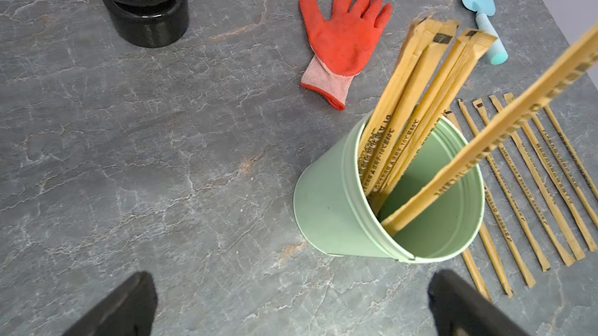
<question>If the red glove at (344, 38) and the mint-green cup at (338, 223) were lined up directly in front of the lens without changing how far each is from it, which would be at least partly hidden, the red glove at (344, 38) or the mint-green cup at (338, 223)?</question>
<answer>The red glove.</answer>
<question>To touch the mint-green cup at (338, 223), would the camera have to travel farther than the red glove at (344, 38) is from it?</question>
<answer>No.</answer>
